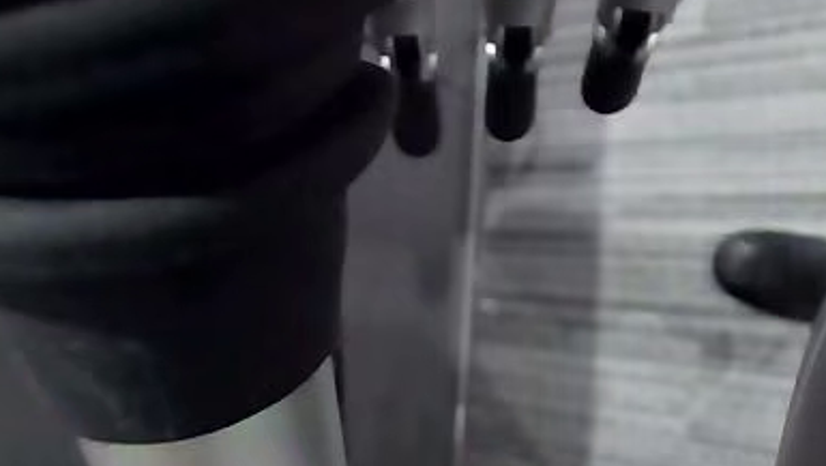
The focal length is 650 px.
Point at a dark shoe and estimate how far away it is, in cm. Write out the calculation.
Pixel: (784, 273)
Edge pixels: (774, 314), (791, 232)
Span in the image = √((791 − 774)² + (314 − 232)²) = 84 px
Physical span ≈ 6.9 cm
Distance = focal length × physical span ÷ span in the image = 650 × 6.9 ÷ 84 = 53.4 cm
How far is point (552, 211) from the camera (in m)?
0.646
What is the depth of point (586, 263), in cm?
62.3
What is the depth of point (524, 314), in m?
0.651
